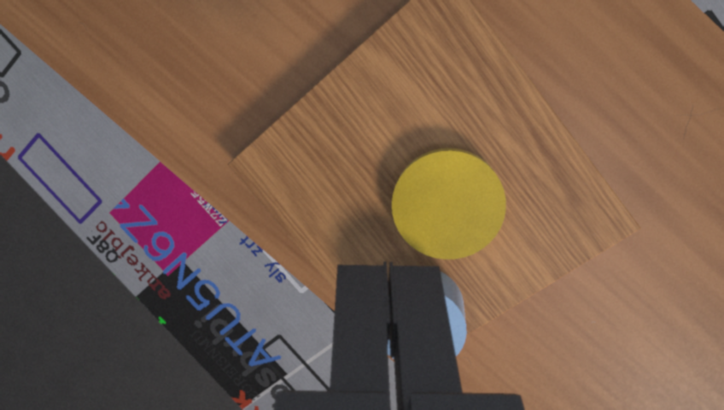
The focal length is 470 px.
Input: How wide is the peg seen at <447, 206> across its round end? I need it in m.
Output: 0.048
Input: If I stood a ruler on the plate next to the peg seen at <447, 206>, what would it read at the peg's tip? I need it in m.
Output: 0.008
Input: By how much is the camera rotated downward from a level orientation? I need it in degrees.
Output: 72
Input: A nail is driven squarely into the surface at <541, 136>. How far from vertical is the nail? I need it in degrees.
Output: 0
